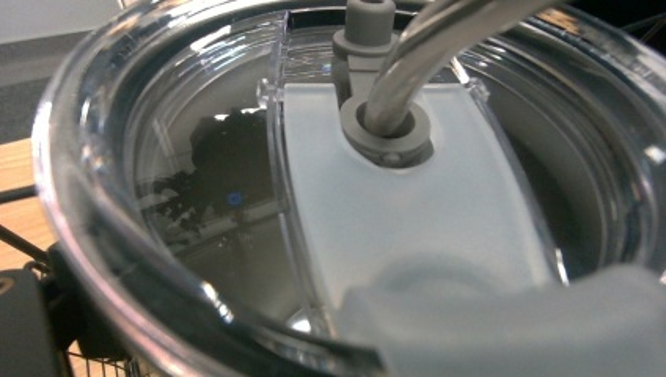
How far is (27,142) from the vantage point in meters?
0.271

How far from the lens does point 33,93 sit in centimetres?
119.6

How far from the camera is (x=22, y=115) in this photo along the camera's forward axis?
113.0 centimetres

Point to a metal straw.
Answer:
(424,63)

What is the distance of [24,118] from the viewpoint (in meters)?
1.124

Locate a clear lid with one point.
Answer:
(197,195)

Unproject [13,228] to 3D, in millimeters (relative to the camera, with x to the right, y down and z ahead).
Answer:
(-214, 27, 227)

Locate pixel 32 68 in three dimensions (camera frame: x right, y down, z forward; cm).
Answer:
(-113.2, -45.3, 127.3)

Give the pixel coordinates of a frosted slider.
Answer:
[407,212]

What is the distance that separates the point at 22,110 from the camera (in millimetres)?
1143

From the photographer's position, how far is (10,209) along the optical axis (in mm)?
234

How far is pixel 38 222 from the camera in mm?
230

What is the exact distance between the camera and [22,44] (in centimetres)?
126.9
